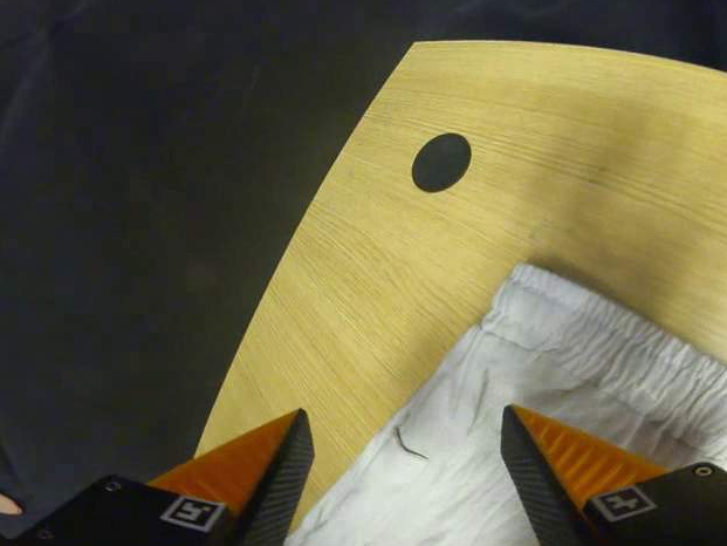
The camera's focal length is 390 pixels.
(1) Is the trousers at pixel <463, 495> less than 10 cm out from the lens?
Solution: nope
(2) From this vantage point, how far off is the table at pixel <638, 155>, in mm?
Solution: 171 mm
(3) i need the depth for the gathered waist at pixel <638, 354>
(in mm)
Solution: 145 mm
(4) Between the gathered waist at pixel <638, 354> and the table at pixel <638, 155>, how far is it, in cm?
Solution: 13.4 cm
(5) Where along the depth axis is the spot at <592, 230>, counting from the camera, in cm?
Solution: 18.6 cm
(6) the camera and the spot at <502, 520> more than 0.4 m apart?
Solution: nope
